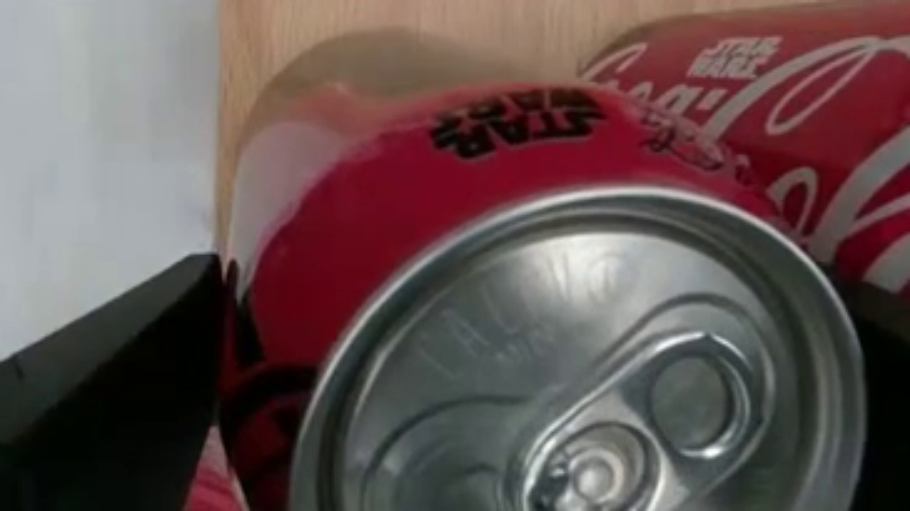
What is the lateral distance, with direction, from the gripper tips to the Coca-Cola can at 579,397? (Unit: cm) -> 0.5 cm to the right.
